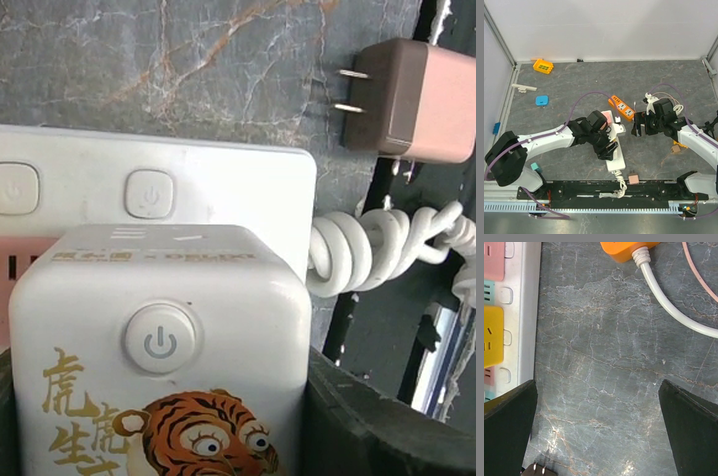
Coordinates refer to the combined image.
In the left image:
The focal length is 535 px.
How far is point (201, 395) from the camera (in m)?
0.10
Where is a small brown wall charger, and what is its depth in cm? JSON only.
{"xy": [416, 99], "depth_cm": 19.6}
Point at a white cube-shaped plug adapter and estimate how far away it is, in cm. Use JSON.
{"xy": [163, 370], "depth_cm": 9.7}
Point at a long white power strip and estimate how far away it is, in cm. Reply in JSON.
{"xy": [69, 191], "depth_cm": 16.2}
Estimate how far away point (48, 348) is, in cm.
9.7
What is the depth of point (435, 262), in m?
0.23
